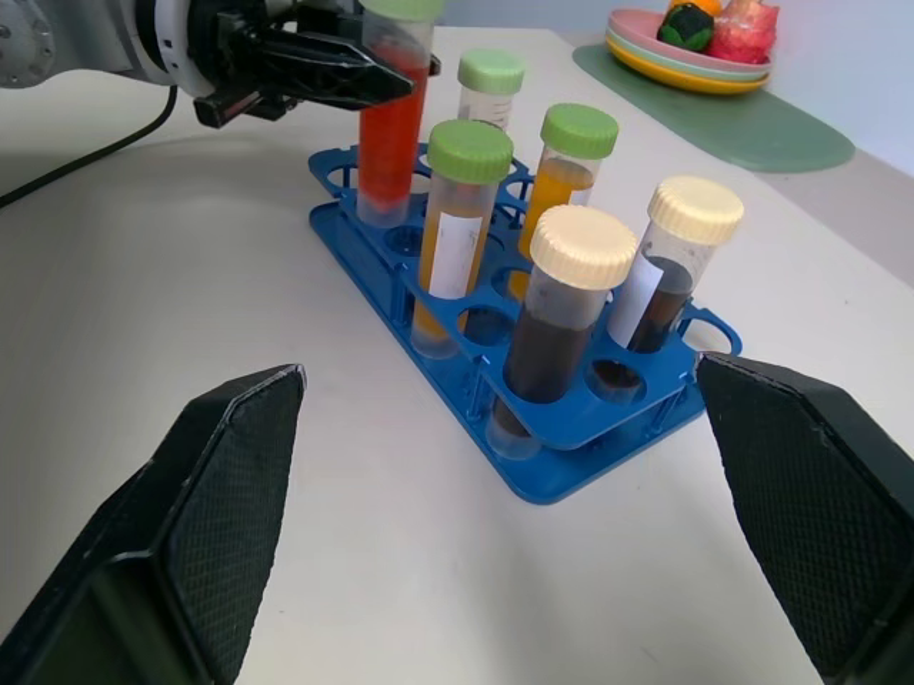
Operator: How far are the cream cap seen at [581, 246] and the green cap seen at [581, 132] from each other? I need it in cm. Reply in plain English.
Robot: That's roughly 9.2 cm.
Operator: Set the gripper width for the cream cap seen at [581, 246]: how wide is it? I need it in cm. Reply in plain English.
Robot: I'd say 3.2 cm.
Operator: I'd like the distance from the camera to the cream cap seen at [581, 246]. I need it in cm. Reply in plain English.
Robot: Approximately 17.9 cm.
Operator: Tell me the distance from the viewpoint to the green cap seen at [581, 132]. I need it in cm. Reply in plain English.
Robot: 24.5 cm, roughly.
